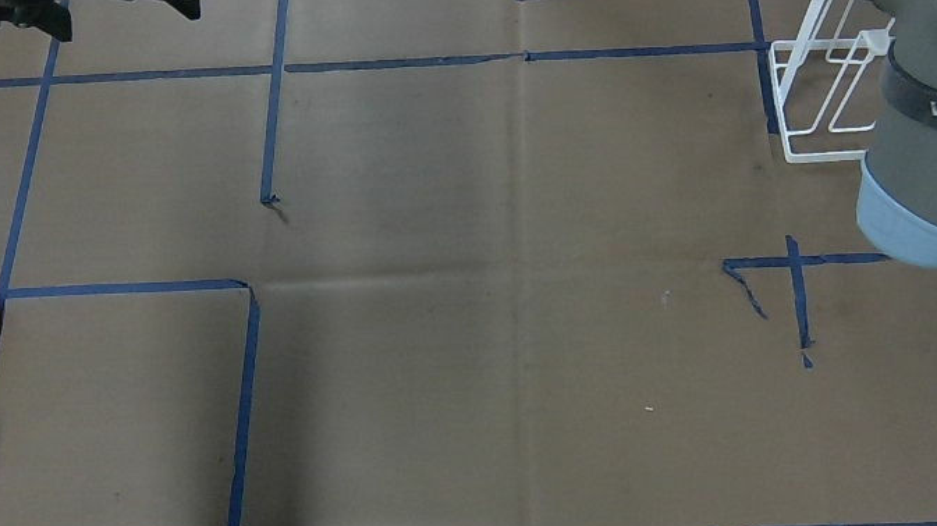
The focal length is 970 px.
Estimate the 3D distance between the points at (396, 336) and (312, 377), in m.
0.082
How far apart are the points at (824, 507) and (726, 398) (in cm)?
11.6
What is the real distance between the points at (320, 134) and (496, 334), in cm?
27.5
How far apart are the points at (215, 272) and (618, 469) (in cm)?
41.0
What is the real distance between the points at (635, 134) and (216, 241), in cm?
41.2
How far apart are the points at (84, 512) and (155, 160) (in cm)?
34.5
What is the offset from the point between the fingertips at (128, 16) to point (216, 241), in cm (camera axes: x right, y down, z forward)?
-1.9, 13.8, 26.4
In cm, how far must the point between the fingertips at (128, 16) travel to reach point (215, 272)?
30.4
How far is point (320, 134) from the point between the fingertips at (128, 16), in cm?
31.7
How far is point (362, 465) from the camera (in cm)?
82.1
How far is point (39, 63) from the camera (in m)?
1.015
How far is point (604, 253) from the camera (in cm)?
88.9
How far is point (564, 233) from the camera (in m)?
0.899
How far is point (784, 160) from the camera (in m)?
0.915
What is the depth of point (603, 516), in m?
0.792
